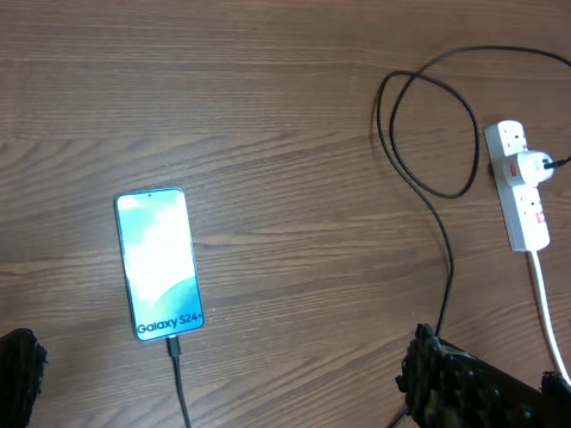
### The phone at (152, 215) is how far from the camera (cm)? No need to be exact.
42 cm or so.

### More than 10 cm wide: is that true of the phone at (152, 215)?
No

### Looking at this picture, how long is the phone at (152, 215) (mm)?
I make the phone at (152, 215) about 157 mm.

